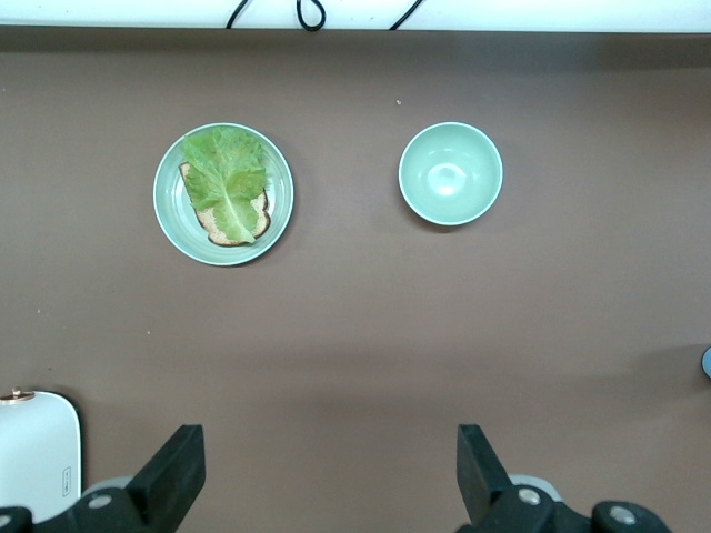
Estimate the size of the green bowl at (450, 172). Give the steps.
Real size ≈ 13.6 cm
Edge pixels: (399, 173), (502, 173)
Apparent size = 502 - 399 = 103 px
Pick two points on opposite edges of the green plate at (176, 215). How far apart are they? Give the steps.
Real size ≈ 19.9 cm
Edge pixels: (153, 194), (292, 194)
Apparent size = 292 - 153 = 139 px
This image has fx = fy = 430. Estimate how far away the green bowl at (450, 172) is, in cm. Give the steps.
Distance = focal length · real size / apparent size = 430 · 13.6 / 103 = 56.8 cm
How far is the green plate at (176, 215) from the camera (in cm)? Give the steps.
Distance = focal length · real size / apparent size = 430 · 19.9 / 139 = 61.6 cm
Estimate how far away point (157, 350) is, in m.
0.634
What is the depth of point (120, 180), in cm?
63.1
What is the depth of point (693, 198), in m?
0.600
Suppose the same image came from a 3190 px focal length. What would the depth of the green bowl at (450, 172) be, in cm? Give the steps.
Distance = focal length · real size / apparent size = 3190 · 13.6 / 103 = 421.2 cm
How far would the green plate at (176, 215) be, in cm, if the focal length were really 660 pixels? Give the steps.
Distance = focal length · real size / apparent size = 660 · 19.9 / 139 = 94.5 cm
